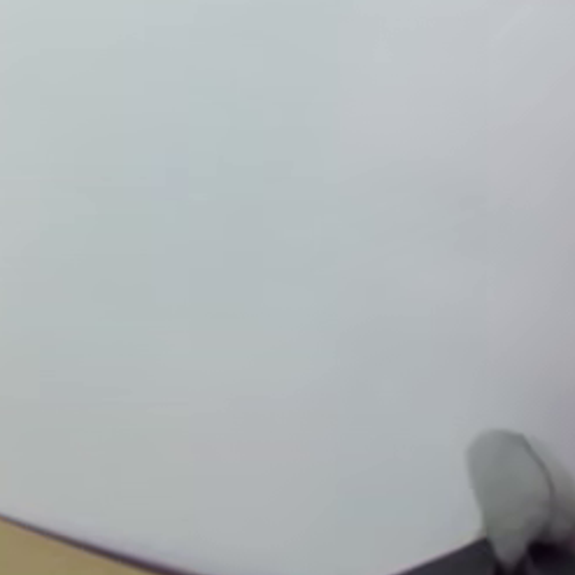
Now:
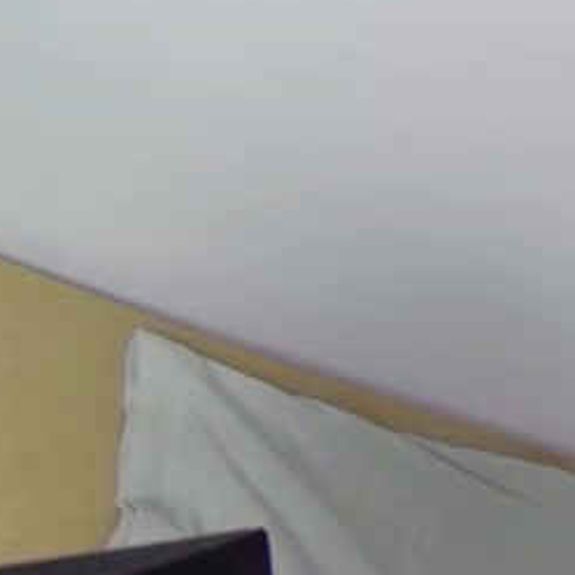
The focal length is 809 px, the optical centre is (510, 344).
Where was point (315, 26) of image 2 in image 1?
[462, 373]
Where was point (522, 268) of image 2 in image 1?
out of view
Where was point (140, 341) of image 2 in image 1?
out of view
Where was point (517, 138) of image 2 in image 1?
out of view
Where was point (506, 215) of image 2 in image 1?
out of view
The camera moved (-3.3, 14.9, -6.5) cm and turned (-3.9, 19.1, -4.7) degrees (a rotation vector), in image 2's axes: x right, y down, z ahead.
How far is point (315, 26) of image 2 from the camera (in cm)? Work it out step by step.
Match in image 1: (462, 373)
Lens distortion: too large to triangulate
Depth by eye: about 38.8 cm
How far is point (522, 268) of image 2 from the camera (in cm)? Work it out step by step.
Match in image 1: out of view, so can't triangulate
Depth by eye: about 53.5 cm
